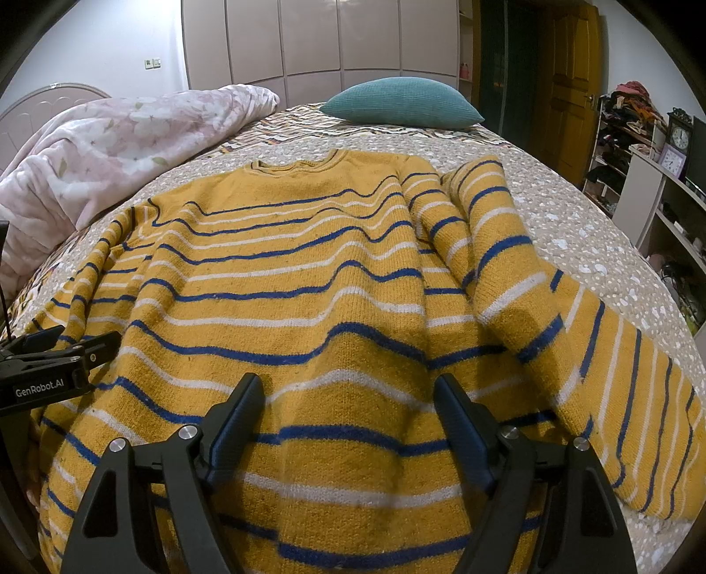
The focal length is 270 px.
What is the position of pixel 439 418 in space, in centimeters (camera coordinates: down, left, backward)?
(4.6, -3.7, -9.9)

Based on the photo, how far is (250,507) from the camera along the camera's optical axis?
0.076 meters

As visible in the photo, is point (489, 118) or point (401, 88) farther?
point (489, 118)

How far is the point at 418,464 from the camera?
8.6cm

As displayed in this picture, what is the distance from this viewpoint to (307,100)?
1.681 metres

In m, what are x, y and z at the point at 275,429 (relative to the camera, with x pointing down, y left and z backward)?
(0.050, 0.029, -0.099)

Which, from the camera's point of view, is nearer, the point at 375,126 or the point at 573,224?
the point at 573,224

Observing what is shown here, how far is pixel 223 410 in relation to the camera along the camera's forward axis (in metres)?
0.083

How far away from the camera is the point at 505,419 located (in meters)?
0.102

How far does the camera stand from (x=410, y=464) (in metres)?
0.087

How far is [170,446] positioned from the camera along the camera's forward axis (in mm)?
61

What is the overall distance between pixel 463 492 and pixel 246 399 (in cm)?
8.7

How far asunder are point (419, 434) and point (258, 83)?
2.436m

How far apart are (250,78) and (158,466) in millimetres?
2463

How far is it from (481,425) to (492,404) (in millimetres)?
40

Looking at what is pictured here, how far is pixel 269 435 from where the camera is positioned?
0.098 meters

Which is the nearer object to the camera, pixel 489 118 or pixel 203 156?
pixel 203 156
